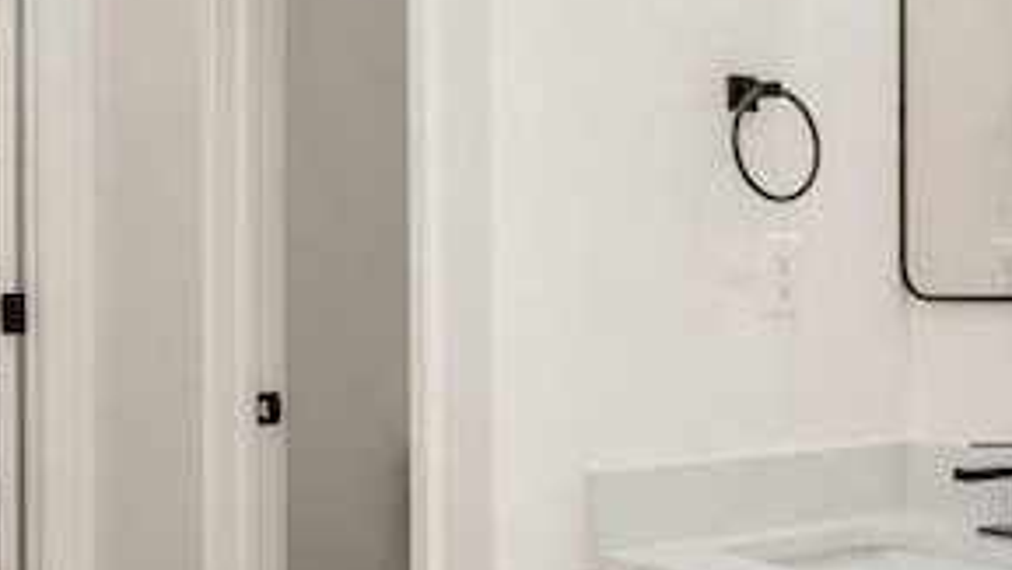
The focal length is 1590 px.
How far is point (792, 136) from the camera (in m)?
2.234
